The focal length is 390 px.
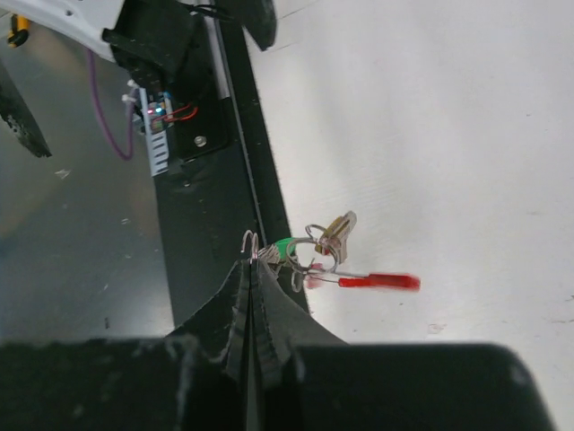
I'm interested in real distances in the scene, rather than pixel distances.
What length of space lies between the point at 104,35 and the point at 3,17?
47.8 centimetres

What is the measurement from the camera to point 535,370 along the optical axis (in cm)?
35.3

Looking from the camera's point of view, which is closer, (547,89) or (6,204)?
(547,89)

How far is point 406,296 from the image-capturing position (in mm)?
391

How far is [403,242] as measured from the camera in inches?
15.77

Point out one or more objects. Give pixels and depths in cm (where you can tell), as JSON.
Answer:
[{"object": "green tag", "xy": [282, 247]}, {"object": "blurred red tag", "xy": [376, 281], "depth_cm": 40.1}]

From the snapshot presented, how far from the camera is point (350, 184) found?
16.75 inches

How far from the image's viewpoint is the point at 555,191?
37.3 centimetres

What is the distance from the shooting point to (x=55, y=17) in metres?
0.339

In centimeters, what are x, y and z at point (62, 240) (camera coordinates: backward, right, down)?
(-52.6, -32.2, 3.5)

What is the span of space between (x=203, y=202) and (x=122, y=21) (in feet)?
0.692

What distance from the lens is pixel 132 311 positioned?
473 mm

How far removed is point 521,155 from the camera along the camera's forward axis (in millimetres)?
386

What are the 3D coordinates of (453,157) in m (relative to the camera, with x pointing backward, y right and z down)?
(-0.402, 0.165, -0.058)

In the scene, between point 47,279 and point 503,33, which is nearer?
point 503,33

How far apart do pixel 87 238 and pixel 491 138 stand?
0.501 meters

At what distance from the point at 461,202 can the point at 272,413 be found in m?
0.381

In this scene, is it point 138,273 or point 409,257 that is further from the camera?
point 138,273
